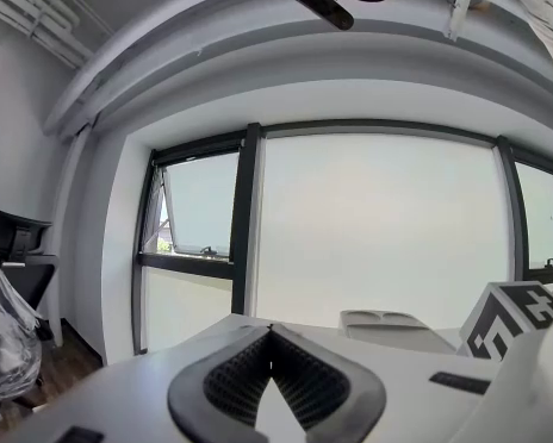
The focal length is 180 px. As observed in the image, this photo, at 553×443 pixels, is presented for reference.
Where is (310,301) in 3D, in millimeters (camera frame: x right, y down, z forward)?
(183, 422, 884)

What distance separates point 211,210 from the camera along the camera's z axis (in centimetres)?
127.8

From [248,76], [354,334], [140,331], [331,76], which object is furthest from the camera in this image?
[140,331]

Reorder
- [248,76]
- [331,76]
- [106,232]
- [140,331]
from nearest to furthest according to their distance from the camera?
[331,76], [248,76], [106,232], [140,331]

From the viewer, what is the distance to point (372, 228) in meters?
0.889

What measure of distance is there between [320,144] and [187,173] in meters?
0.972

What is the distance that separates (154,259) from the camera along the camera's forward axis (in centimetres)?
110.1

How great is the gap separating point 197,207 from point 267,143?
0.704m

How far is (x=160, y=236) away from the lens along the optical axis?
1.363 meters

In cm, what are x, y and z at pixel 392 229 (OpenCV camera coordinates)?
(61.1, 3.1, 86.3)

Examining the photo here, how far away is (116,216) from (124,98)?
894 mm

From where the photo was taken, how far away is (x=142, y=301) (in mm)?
1114

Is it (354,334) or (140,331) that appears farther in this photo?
(140,331)

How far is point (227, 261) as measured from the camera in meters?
0.947

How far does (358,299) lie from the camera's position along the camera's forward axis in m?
0.832

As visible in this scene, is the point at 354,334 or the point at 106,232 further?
the point at 106,232

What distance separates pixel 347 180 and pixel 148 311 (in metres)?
1.684

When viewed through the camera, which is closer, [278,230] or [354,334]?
[354,334]

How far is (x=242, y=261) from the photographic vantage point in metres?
0.896

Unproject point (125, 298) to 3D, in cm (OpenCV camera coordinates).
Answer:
(-111.0, 54.7, 100.4)

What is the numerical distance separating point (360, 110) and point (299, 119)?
13.62 inches

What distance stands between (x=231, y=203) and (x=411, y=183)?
1112mm

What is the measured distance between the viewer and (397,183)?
89.8cm
